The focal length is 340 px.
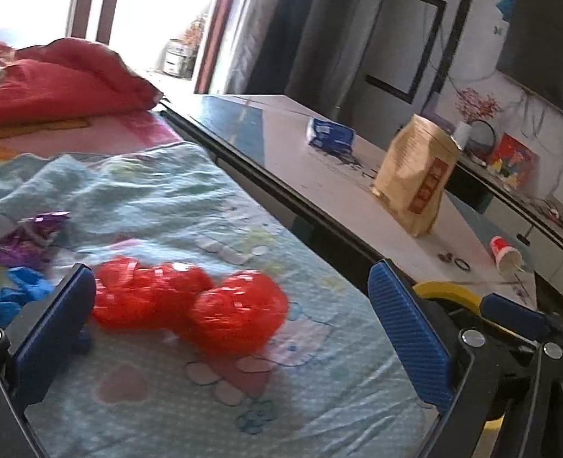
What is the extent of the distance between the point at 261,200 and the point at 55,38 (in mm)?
1295

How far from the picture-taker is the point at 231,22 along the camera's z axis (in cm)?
164.0

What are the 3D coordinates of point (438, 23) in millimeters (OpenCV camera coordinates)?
(1163, -1338, 1820)

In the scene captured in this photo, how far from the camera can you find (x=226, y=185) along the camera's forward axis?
0.41m

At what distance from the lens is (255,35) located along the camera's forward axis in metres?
1.58

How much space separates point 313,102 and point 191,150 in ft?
6.50

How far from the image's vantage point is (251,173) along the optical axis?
2.713ft

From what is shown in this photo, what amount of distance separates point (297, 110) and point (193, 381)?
1.29m

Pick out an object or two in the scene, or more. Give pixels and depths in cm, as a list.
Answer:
- crumpled red plastic bag (188,307): 20.6 cm
- light-blue bedsheet (229,429): 18.4 cm

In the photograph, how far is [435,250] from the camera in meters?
0.77

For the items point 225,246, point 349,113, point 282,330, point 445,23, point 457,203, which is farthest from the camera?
point 349,113

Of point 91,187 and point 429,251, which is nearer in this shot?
point 91,187

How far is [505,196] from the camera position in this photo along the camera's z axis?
1598 mm

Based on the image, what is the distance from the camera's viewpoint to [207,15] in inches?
66.64

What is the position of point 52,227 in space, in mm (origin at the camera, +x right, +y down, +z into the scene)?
(-184, 5, 226)

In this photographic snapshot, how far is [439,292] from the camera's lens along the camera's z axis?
492 millimetres

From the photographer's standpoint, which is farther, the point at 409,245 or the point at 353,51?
the point at 353,51

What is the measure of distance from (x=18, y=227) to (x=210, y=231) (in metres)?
0.18
